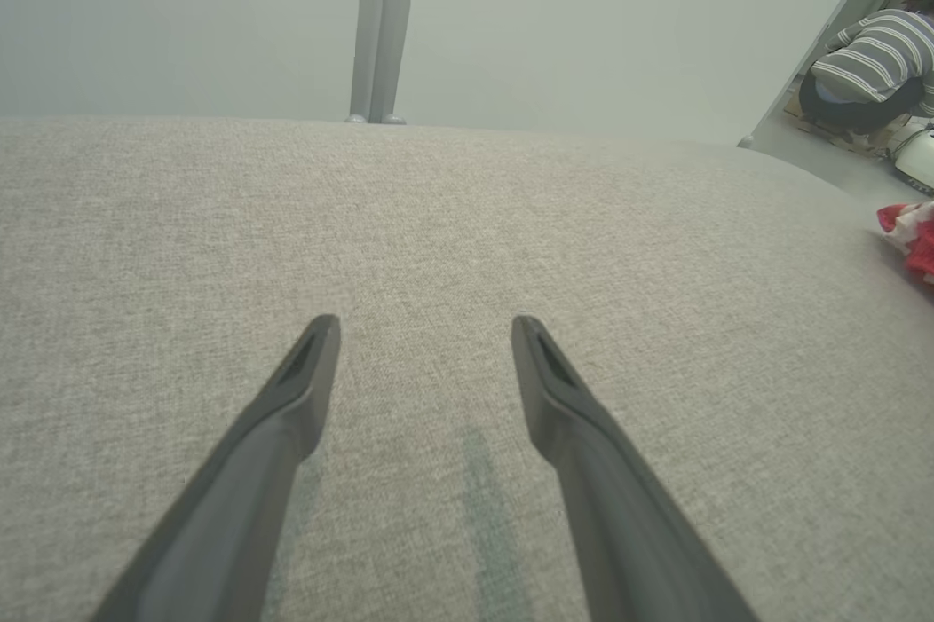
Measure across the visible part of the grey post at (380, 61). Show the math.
Physical span ≈ 6.0 cm
Endpoints: (353, 60), (400, 62)
Apparent span = √((400 − 353)² + (62 − 60)²) = 47 px
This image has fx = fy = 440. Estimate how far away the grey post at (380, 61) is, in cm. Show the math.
Depth = focal length × physical span ÷ apparent span = 440 × 6.0 ÷ 47 = 56.2 cm
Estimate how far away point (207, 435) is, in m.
0.11
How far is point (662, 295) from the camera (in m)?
0.19
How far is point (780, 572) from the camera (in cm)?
11.4
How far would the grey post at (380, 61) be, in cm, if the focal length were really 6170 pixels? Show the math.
Depth = focal length × physical span ÷ apparent span = 6170 × 6.0 ÷ 47 = 787.7 cm
